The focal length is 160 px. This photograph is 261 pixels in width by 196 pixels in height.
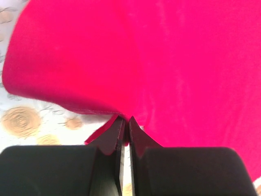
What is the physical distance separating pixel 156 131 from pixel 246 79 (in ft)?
0.651

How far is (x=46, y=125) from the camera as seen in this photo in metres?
0.189

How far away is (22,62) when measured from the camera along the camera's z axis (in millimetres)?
154

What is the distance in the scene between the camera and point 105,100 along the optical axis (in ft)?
0.639

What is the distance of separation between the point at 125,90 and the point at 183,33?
4.24 inches

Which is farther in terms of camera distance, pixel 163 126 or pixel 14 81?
pixel 163 126

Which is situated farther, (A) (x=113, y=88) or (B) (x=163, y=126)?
(B) (x=163, y=126)

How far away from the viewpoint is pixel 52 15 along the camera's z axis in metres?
0.149

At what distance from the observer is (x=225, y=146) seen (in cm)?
35.0

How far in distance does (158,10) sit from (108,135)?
0.524 ft

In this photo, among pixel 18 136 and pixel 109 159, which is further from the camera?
pixel 18 136

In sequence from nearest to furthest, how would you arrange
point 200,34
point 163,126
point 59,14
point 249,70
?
point 59,14, point 200,34, point 163,126, point 249,70

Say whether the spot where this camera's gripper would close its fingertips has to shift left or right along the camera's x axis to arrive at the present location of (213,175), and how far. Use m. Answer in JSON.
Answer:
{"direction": "right", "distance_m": 0.018}

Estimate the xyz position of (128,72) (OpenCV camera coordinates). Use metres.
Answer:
(0.002, -0.033, 0.201)

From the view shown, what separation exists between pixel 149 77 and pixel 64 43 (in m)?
0.111

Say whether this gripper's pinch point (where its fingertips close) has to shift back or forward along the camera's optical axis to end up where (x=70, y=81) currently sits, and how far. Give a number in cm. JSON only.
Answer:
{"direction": "forward", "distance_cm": 2.5}

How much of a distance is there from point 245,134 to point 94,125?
348 millimetres

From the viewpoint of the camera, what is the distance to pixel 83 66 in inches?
6.99

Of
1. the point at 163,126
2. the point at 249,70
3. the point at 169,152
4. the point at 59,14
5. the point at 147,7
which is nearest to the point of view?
the point at 169,152

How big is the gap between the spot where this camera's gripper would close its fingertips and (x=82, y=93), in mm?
63

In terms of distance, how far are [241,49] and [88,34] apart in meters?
0.247

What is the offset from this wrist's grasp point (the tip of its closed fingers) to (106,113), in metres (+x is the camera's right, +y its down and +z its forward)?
(-0.025, -0.001, 0.053)

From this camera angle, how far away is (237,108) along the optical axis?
31.7 cm

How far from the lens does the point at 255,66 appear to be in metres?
0.288

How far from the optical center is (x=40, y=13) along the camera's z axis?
0.477 feet

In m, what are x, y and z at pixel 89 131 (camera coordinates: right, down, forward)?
(-0.050, 0.043, 0.213)

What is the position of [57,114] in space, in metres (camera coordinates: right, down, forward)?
(-0.083, 0.017, 0.188)
